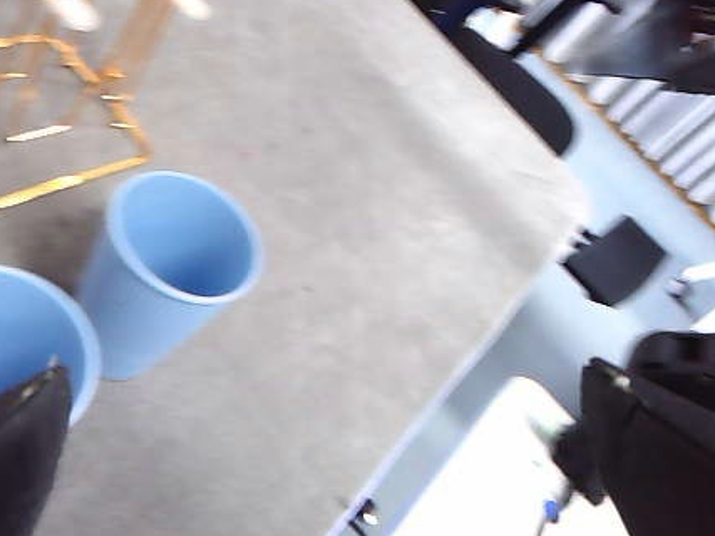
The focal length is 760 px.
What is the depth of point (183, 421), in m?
0.449
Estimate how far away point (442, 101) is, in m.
0.892
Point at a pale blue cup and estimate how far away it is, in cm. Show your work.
Pixel: (174, 253)
Opposite edges: (108, 208), (200, 327)
Size in the image = sqrt((200 - 108)**2 + (327 - 208)**2) = 150 px
True size ~ 7.9 cm
Distance from the camera = focal length * true size / size in the image = 760 * 7.9 / 150 = 40.0 cm
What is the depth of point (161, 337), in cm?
40.7
